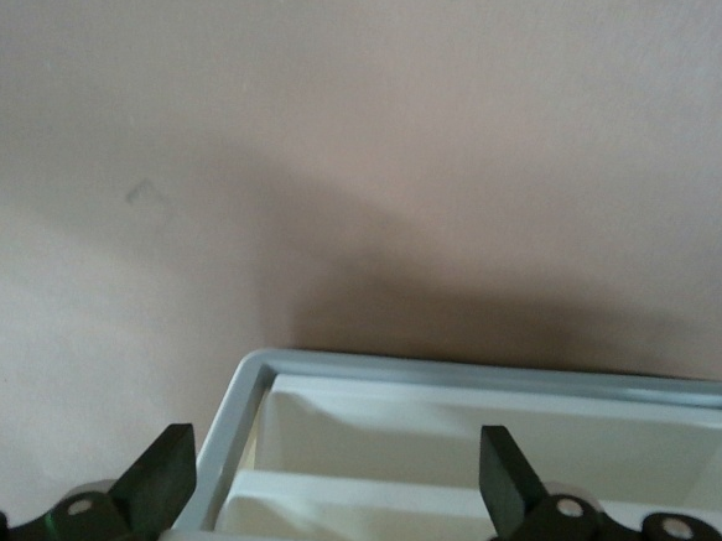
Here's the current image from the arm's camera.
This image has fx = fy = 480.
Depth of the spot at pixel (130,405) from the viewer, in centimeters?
roughly 33.6 centimeters

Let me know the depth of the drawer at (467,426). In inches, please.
roughly 10.4 inches

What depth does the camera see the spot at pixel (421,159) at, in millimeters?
roughly 221 millimeters

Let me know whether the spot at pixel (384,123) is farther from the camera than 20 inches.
no

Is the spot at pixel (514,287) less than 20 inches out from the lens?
yes

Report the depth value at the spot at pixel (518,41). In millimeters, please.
roughly 191 millimeters

